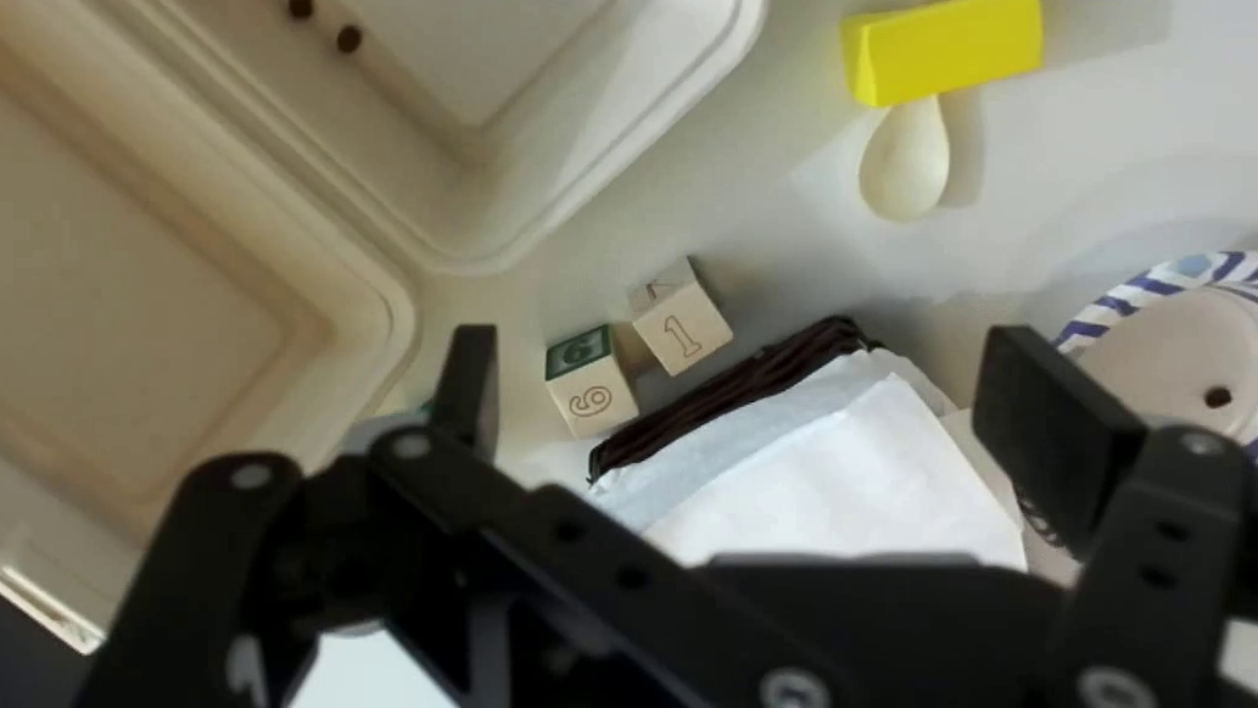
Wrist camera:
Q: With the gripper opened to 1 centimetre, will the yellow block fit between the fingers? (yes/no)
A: no
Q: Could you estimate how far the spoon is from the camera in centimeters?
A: 35.0
